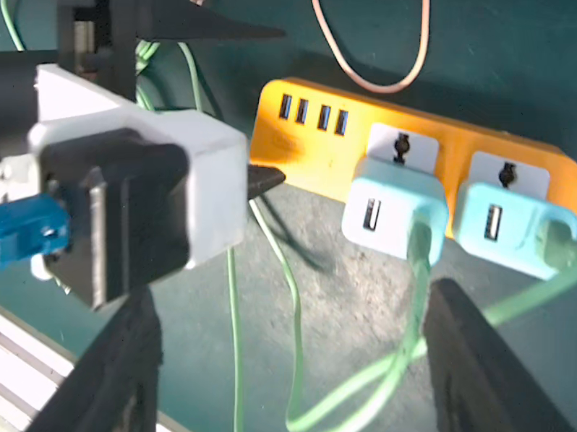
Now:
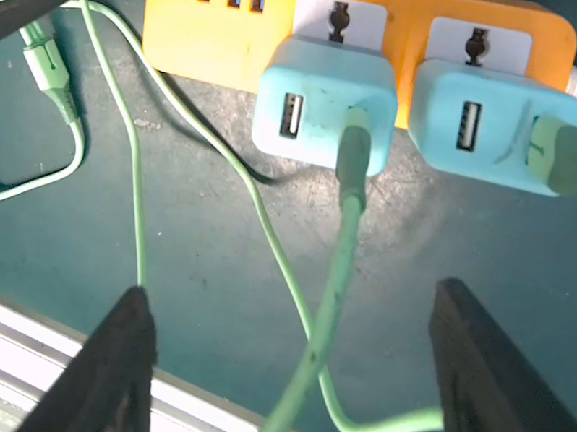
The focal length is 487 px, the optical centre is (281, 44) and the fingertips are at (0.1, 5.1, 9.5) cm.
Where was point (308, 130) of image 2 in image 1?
[383, 227]
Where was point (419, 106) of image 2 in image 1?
[459, 210]
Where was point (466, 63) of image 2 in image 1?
[497, 188]
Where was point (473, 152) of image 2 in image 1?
[496, 242]
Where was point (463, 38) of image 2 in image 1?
[497, 168]
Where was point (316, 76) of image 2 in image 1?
[389, 186]
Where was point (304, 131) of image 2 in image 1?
[380, 227]
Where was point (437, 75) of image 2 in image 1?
[471, 187]
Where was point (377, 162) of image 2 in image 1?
[436, 251]
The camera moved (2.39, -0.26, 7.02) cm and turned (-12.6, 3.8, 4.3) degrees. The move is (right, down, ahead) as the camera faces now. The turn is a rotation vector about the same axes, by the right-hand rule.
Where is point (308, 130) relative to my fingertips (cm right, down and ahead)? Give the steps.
Match in image 1: (383, 227)
Lens distortion: small
Without the rotation = (383, 227) rotated by (12.6, -3.8, -4.3) degrees = (354, 105)
Parallax in x = 354 - 308 = 46 px
Pixels from centre = 354 - 281 = 73 px
Depth = (focal length · move right - pixels from centre · move ahead) / parallax = (487 · 2.39 - 73 · 7.02) / 46 = (1163.93 - 512.46) / 46 = 651.47 / 46 = 14.2 cm
Right of the camera ≈ 0.8 cm
Down from the camera ≈ 2.3 cm
Offset = (right, down, depth) - fingertips = (0.8, 2.3, 14.2) - (0.1, 5.1, 9.5) = (0.7, -2.8, 4.7) cm
Would the fingertips close on that exact spot? no
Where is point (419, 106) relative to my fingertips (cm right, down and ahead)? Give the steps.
Match in image 1: (459, 210)
Lens distortion: small, but non-square pixels can throw off triangulation
Depth by eye ≈ 15.0 cm
Right of the camera = (x - centre x) · depth / focal length = (419 - 281) · 15.0 / 487 = 4.3 cm
Down from the camera = (y - centre y) · depth / focal length = (106 - 44) · 15.0 / 487 = 1.9 cm
Offset = (right, down, depth) - fingertips = (4.3, 1.9, 15.0) - (0.1, 5.1, 9.5) = (4.2, -3.2, 5.5) cm
Would the fingertips close on that exact spot? no
